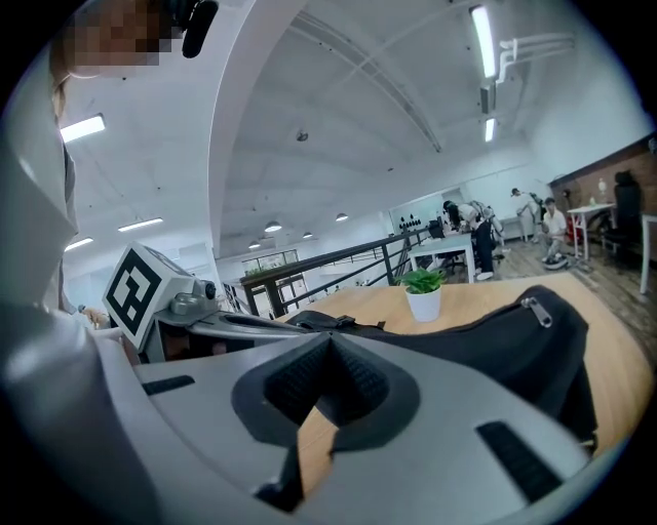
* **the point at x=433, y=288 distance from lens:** 0.38m
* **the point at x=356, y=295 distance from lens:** 0.85m
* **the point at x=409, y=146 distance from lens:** 3.85m
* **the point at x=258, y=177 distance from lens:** 3.85m
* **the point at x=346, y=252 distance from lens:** 1.37m
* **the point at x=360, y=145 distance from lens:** 3.59m
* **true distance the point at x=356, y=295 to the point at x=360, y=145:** 4.33m
